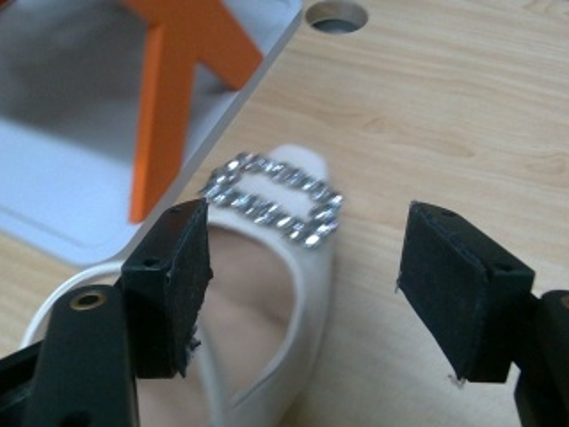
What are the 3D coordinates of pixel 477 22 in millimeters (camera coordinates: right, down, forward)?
(147, -146, 300)

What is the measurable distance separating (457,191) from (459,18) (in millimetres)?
170

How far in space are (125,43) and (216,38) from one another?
0.388 ft

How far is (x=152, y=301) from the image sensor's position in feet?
0.229

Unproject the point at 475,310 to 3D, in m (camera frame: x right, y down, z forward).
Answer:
(0.035, 0.018, 0.073)

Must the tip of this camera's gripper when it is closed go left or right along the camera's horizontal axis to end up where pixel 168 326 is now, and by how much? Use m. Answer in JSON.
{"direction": "left", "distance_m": 0.026}

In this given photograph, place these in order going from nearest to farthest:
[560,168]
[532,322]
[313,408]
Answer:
[532,322]
[313,408]
[560,168]

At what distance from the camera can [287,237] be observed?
17.0cm

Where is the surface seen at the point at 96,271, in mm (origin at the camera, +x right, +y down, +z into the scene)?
(-88, 27, 177)

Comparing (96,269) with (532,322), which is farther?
(96,269)

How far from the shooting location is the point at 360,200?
211mm

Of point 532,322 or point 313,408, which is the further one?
point 313,408

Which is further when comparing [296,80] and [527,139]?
[296,80]

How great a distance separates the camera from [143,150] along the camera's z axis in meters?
0.177

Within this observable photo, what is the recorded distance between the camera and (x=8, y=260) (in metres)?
0.192

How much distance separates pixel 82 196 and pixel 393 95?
20.0 centimetres

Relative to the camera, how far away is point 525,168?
0.220 metres

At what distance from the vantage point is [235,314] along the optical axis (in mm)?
177

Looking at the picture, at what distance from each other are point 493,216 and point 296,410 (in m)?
0.138

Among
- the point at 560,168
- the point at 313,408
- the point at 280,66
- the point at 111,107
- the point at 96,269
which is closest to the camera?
the point at 313,408

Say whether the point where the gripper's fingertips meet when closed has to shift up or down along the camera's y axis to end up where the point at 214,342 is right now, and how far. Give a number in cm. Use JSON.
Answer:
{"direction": "down", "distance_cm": 5.0}

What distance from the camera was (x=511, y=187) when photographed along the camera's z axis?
0.700ft

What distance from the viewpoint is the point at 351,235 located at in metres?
0.200

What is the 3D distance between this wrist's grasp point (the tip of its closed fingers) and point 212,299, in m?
0.084

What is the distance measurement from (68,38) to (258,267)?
24.5 centimetres

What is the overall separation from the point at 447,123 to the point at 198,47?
15.3 centimetres

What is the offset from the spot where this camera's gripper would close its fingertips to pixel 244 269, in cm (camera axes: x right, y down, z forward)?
(-2.3, 2.0, 7.0)
